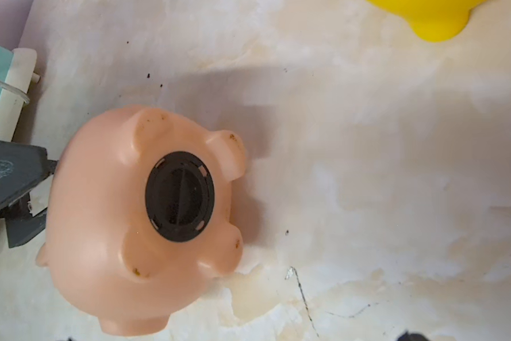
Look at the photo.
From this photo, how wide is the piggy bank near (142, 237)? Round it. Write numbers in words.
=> Ten centimetres.
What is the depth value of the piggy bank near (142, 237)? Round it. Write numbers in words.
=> Seventeen centimetres.
